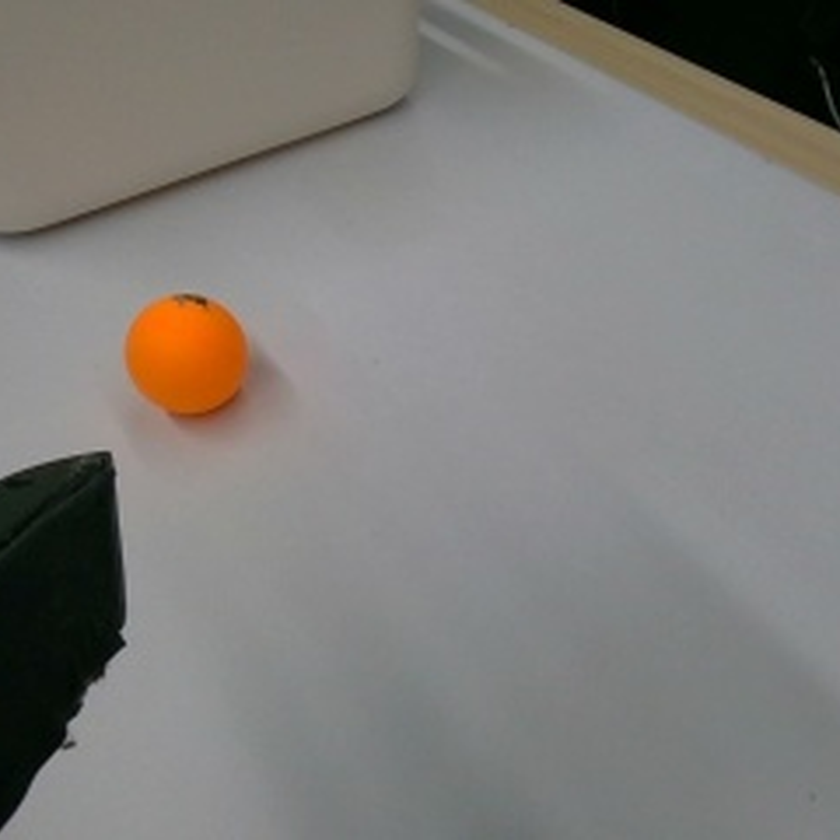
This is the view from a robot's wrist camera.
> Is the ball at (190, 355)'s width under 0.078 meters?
Yes.
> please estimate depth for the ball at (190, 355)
242 millimeters.
